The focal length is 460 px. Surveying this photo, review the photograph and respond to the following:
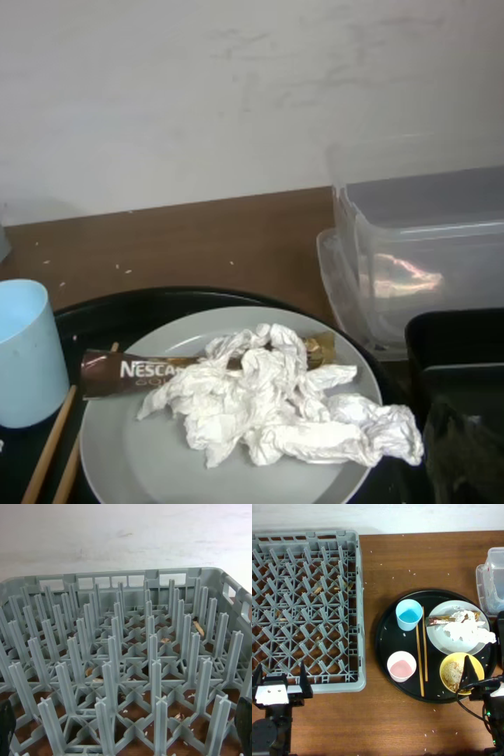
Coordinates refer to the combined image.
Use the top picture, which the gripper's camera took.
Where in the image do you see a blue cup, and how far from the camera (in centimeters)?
(3, 347), 26.2 centimeters

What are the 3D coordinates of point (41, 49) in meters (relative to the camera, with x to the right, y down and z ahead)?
(-0.253, -0.243, 0.519)

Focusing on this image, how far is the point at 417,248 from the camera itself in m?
0.292

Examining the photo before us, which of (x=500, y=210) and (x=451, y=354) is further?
(x=500, y=210)

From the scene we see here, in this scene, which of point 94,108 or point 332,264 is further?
point 94,108

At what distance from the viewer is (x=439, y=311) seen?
31.0 centimetres

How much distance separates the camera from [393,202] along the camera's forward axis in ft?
1.530

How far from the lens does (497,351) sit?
321mm

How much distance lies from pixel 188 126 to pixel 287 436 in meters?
0.420

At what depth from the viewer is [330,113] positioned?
575mm

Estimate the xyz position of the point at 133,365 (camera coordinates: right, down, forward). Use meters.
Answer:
(-0.077, 0.074, 0.290)

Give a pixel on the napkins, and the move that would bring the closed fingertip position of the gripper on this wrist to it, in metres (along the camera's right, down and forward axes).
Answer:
(280, 399), offset (0.026, 0.053, 0.179)

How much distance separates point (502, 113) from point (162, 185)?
17.10 inches

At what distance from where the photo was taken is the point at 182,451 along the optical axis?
28.1 cm

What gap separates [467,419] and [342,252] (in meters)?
0.321

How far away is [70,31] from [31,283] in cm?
35.3

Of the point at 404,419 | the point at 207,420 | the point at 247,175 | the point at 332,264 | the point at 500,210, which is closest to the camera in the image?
the point at 404,419

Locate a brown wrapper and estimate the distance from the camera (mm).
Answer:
(141, 370), 290 mm

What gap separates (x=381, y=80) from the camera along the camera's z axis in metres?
0.558

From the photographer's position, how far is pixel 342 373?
298 mm

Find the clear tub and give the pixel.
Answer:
[503, 239]
